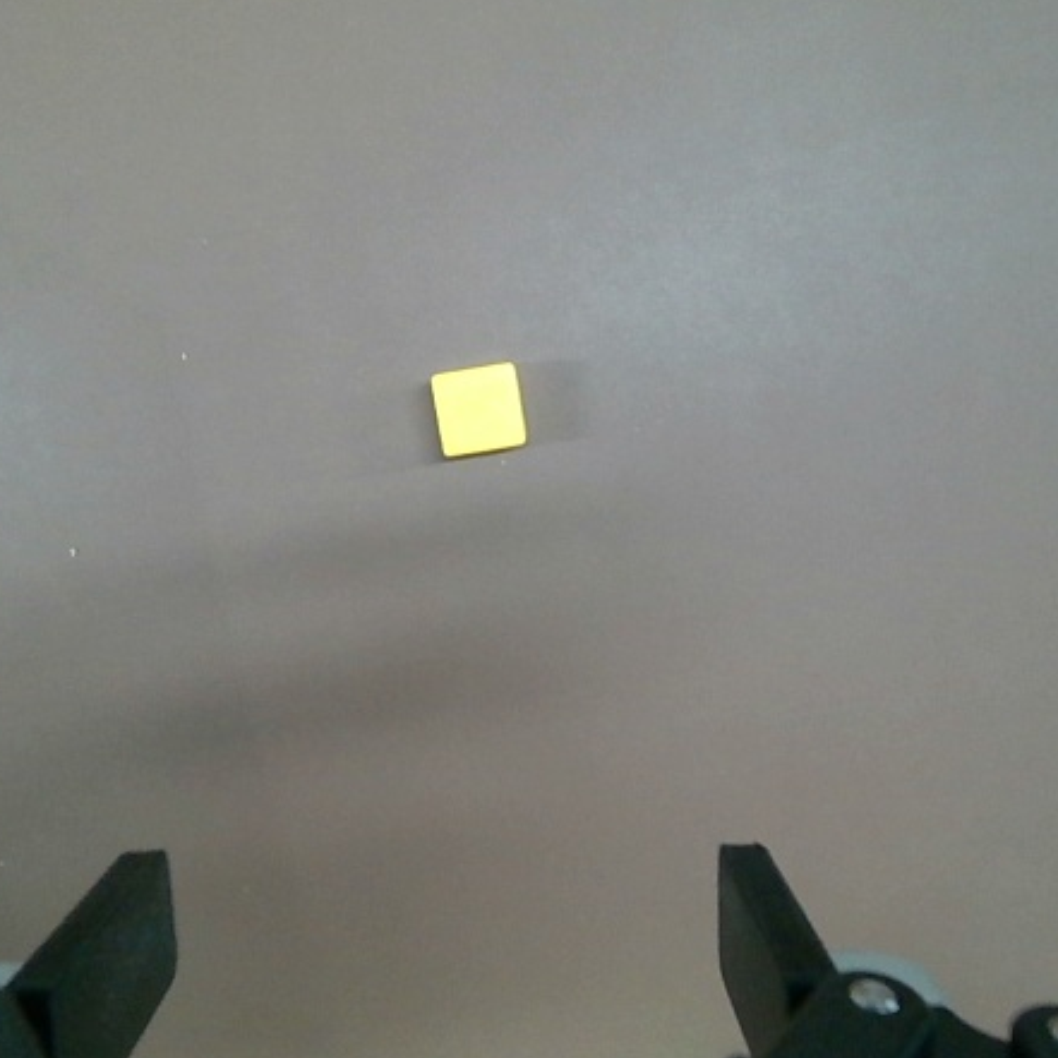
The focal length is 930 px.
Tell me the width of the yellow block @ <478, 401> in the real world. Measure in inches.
Around 2.0 in across.
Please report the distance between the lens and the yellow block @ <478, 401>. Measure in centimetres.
It's 55.3 cm away.
